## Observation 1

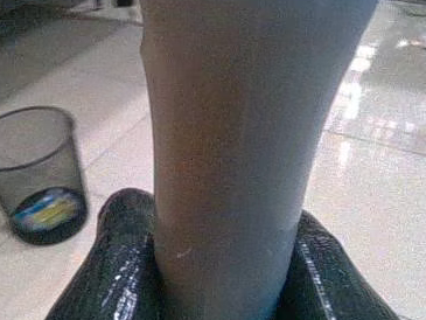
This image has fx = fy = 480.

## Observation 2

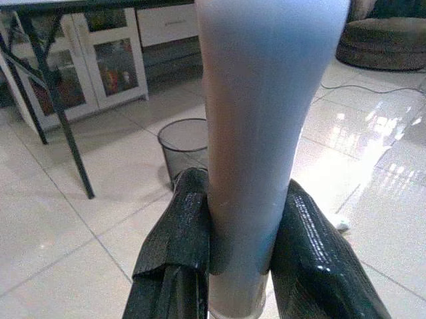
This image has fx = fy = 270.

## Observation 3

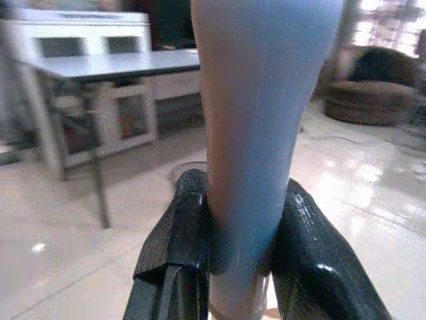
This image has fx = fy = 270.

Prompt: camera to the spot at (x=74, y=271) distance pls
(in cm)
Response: 98.2

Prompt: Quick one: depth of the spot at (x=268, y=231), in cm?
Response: 6.8

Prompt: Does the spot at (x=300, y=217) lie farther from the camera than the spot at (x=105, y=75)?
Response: no

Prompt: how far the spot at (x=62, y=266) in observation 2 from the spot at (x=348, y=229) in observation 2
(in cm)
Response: 89.0

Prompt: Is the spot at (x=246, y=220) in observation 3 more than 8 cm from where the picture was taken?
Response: no

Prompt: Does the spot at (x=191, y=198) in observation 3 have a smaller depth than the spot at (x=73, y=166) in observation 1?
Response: yes

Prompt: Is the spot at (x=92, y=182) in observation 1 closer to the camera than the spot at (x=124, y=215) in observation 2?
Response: no

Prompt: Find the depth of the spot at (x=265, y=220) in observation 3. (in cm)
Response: 6.5

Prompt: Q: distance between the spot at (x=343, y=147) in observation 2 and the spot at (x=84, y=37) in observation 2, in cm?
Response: 135.9

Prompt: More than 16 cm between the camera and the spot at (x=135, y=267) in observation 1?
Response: no

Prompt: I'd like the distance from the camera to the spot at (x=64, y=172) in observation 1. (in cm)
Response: 96.2

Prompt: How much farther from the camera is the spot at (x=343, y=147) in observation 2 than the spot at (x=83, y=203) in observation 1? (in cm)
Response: 22.2

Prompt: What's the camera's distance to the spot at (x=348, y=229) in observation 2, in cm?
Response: 85.9

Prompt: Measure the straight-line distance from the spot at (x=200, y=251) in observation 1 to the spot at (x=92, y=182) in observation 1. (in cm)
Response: 116.6

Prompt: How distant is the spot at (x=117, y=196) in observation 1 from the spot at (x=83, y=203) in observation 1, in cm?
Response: 100.1

